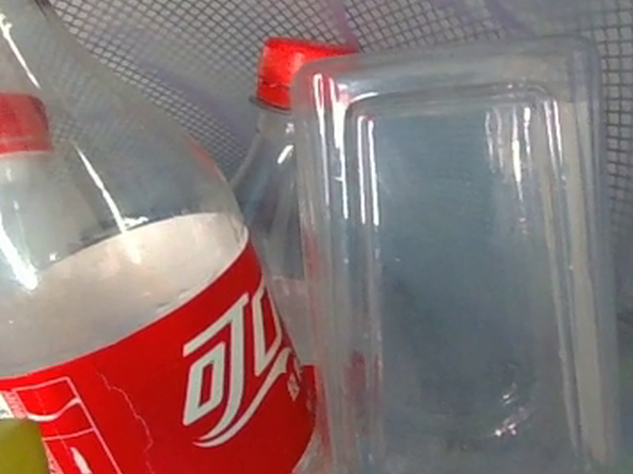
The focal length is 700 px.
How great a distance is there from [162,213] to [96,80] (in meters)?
0.028

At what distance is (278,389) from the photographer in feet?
0.467

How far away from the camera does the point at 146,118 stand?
135 millimetres

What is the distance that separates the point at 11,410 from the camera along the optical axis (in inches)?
4.82

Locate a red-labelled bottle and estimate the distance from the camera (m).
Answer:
[118,366], 0.120 m

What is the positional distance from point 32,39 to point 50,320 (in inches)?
1.90

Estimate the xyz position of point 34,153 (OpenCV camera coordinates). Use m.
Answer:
(-0.048, -0.014, 0.119)

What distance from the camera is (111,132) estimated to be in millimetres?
128

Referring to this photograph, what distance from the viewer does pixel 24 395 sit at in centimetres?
12.0

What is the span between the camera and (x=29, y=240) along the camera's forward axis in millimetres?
118

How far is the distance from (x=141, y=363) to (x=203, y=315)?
0.013 m

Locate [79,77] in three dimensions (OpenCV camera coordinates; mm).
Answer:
(-43, -29, 126)

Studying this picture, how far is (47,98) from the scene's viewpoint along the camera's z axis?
4.76 inches

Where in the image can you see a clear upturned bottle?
(82,189)

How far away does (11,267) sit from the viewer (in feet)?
0.387

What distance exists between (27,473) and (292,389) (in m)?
0.065
